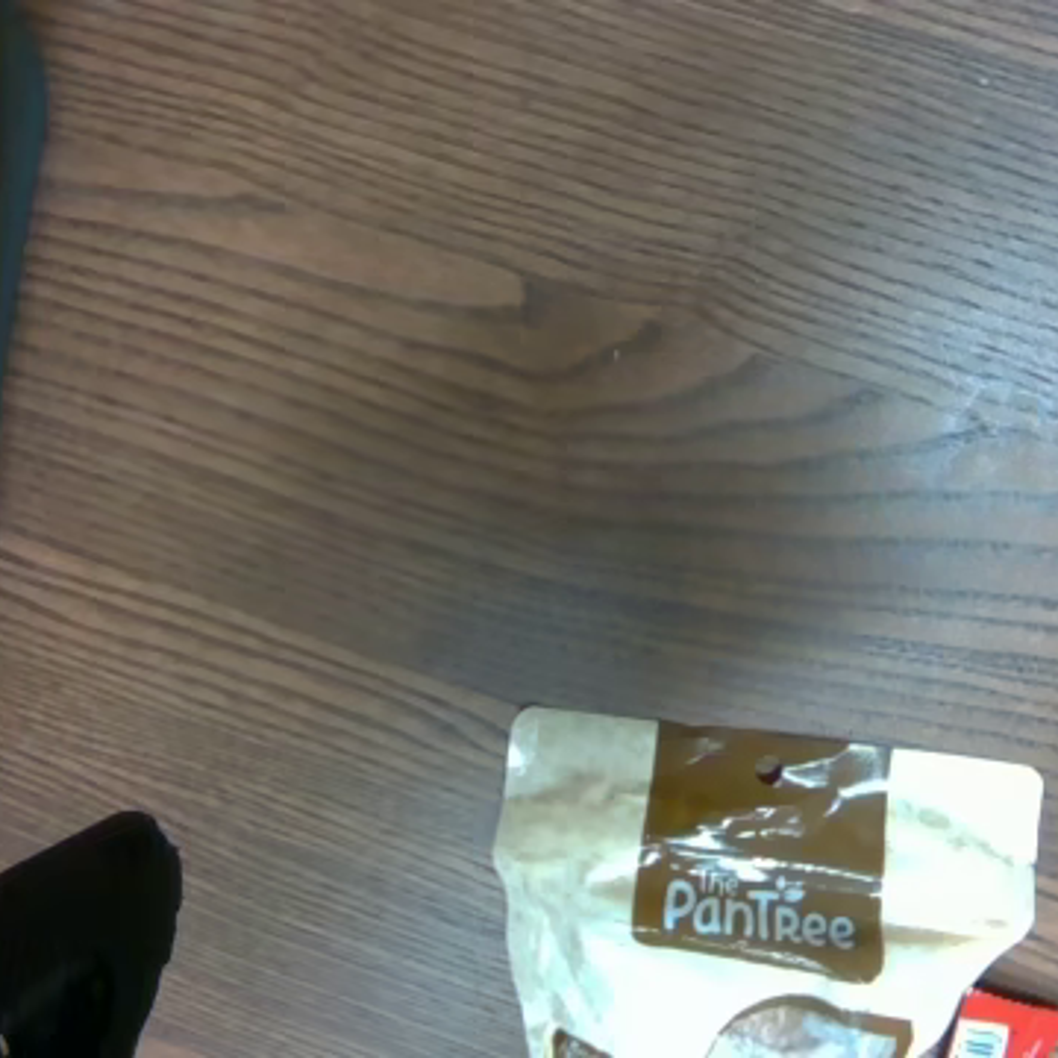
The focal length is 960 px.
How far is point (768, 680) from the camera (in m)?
0.281
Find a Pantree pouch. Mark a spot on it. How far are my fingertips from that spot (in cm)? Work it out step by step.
Where the fingertips would meet: at (656, 869), depth ≈ 9.5 cm
Pantree pouch: at (768, 883), depth ≈ 27.1 cm
Ahead = object depth − fingertip depth = 27.1 − 9.5 = 17.6 cm
Right of the fingertips ≈ 3.0 cm
Down from the fingertips ≈ 6.6 cm
Distance = √(ahead² + right² + down²) = √(17.6² + 3.0² + 6.6²) = 19.0 cm
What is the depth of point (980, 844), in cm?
27.6
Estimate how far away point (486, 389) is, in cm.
27.4
